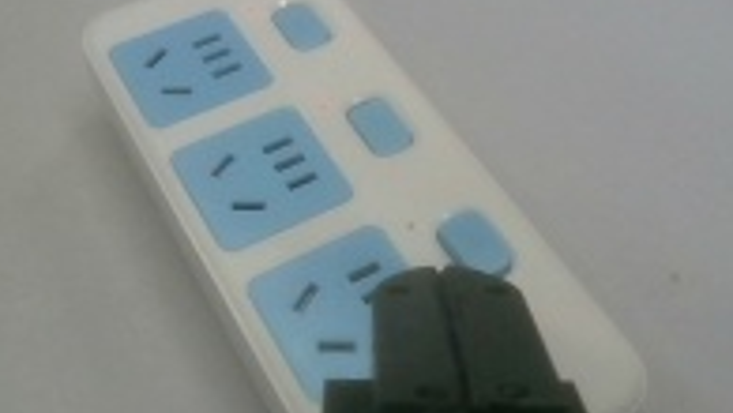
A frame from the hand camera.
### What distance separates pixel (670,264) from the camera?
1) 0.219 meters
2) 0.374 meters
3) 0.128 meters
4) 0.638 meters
1

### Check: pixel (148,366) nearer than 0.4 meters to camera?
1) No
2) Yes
2

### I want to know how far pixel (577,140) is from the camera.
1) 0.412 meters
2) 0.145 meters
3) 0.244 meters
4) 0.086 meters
3

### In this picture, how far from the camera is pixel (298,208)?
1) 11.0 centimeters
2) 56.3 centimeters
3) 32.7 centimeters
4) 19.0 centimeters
4

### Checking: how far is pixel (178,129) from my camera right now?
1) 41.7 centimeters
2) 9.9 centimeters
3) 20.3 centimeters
3

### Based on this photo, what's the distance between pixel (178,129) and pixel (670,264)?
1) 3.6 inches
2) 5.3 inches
2

